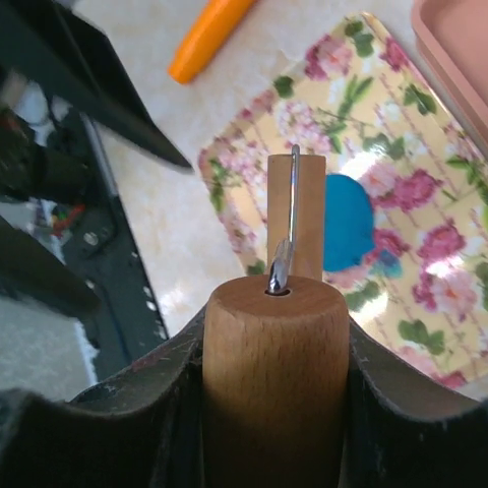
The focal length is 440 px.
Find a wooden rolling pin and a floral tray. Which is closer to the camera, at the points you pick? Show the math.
Wooden rolling pin: at (275, 355), depth ~ 8.3 cm
Floral tray: at (464, 295), depth ~ 31.3 cm
Depths: 8.3 < 31.3
Answer: wooden rolling pin
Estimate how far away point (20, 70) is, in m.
0.137
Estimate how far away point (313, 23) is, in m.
0.401
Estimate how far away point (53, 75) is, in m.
0.141
